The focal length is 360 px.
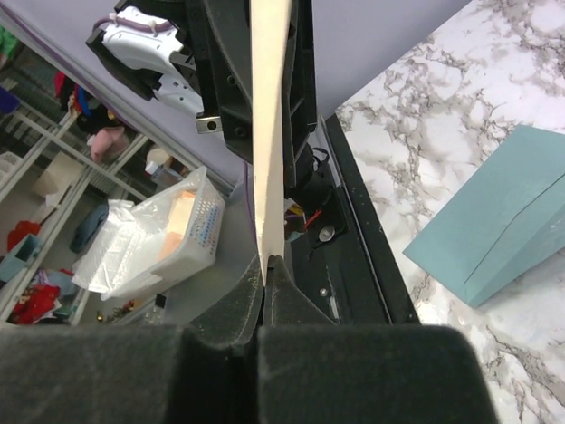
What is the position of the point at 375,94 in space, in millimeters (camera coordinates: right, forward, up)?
(189, 723, 239)

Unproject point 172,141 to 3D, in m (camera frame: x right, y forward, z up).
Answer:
(-0.259, 0.839, 0.165)

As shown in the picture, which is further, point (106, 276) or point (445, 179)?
point (106, 276)

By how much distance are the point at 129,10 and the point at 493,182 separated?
50.4 centimetres

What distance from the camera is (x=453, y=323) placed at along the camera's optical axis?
372 millimetres

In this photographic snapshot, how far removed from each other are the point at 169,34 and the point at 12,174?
2226mm

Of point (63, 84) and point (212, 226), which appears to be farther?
point (63, 84)

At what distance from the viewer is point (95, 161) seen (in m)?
2.354

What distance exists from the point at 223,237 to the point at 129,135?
186.7cm

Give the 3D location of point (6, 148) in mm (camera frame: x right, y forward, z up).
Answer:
(-1748, 2237, 405)

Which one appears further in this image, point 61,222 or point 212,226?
point 61,222

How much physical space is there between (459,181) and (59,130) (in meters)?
2.500

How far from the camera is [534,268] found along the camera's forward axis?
347 mm

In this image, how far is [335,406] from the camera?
2.9 cm

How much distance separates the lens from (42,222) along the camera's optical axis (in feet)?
7.534

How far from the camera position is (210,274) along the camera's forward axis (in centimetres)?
77.1

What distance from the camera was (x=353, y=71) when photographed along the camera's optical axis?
2.542ft

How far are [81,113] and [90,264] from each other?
1.648 meters

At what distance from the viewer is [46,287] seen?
1.844 m

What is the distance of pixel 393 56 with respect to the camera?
2.484 feet

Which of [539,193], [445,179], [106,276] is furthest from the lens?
[106,276]

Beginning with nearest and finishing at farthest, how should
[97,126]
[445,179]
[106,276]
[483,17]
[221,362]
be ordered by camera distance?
[221,362] < [445,179] < [483,17] < [106,276] < [97,126]
